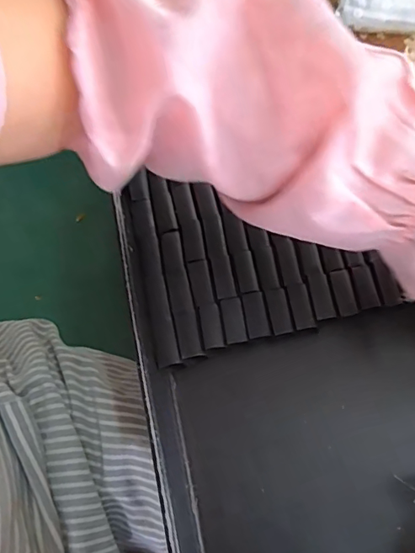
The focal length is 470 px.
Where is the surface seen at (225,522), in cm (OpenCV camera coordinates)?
(1.0, 14.7, 26.1)

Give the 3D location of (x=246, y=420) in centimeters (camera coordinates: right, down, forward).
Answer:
(2.5, 9.2, 28.6)

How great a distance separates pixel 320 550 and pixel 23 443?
246 millimetres

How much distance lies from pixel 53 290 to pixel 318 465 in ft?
3.796

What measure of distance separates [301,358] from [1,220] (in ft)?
3.884

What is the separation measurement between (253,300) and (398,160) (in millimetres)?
125

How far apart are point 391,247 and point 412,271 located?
0.017 metres

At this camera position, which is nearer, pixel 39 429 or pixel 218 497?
pixel 218 497

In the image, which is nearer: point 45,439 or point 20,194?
point 45,439

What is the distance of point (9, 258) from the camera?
1315mm

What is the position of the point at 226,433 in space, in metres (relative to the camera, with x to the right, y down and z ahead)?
(0.013, 0.099, 0.284)

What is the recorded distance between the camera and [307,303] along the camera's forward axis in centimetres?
30.4

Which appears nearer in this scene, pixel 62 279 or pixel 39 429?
pixel 39 429

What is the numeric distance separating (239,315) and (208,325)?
0.021m

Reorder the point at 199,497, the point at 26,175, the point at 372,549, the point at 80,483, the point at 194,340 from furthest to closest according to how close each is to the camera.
1. the point at 26,175
2. the point at 80,483
3. the point at 194,340
4. the point at 199,497
5. the point at 372,549

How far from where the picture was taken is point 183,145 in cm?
23.1

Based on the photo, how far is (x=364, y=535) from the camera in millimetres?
244

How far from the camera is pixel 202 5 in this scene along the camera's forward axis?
0.207 m

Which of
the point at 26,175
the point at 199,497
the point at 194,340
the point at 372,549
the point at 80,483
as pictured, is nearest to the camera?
the point at 372,549

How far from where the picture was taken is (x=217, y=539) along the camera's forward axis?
25.7cm

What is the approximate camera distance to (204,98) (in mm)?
216

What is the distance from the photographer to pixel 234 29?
0.705 feet

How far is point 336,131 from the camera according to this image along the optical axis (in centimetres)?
20.8
